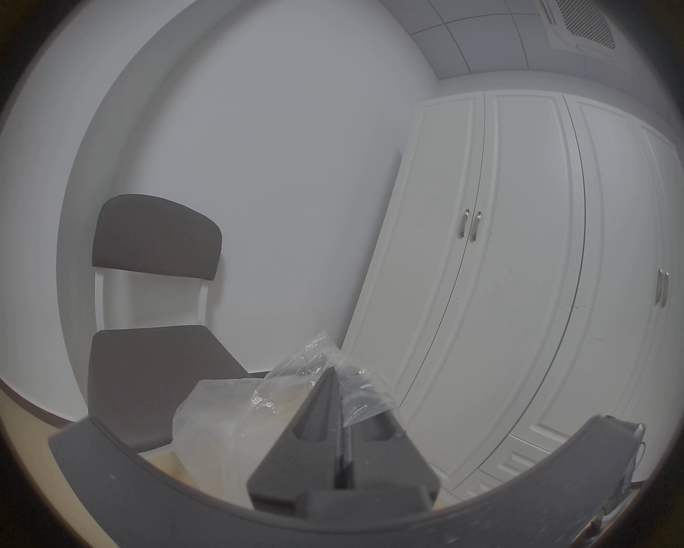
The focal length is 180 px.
How far into the scene is the spot at (x=480, y=151), counting from the camera? 21.4 in
Please estimate how far the spot at (x=421, y=328) lies from the spot at (x=505, y=263). 14.6 in
In this image, which is closer: the spot at (x=505, y=263) or the spot at (x=267, y=115)? The spot at (x=505, y=263)
Tell me the distance from the viewpoint to the spot at (x=421, y=328). 25.5 in
From this vantage point, how far off is the spot at (x=384, y=186)? 42.4 in
Between the spot at (x=455, y=359) and the spot at (x=463, y=156), what's the distance? 31.2 in
